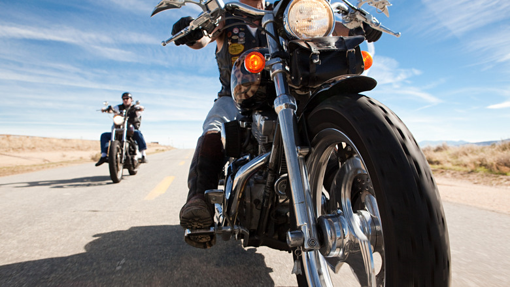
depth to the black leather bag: 1.2 m
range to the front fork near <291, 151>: 1.1 m
